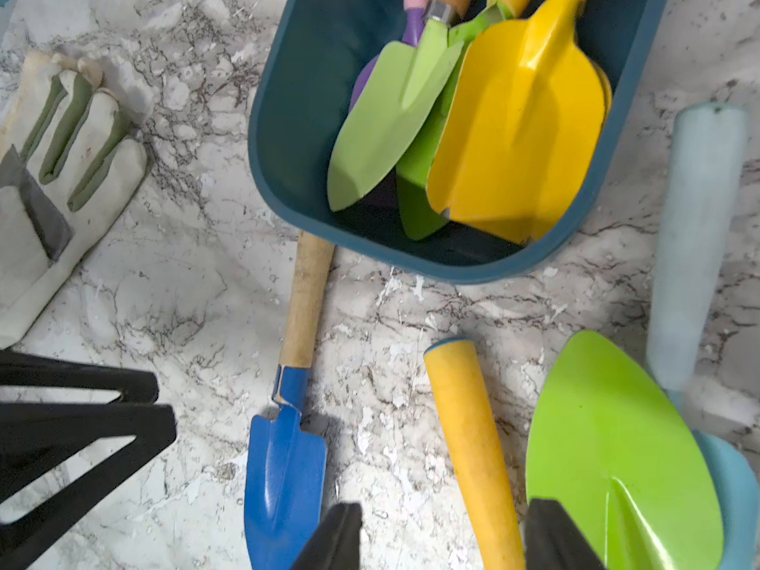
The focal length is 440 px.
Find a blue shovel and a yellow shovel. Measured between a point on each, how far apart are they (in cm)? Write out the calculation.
Blue shovel: pixel (283, 452), depth ≈ 24.3 cm
Yellow shovel: pixel (531, 96), depth ≈ 19.8 cm
Offset in the image plane ≈ 21.0 cm
Depth offset = 24.3 − 19.8 = 4.5 cm
Total distance = √(offset in the image plane² + depth offset²) = √(21.0² + 4.5²) = 21.5 cm
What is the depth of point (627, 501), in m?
0.175
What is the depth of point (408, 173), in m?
0.221
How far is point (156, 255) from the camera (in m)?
0.318
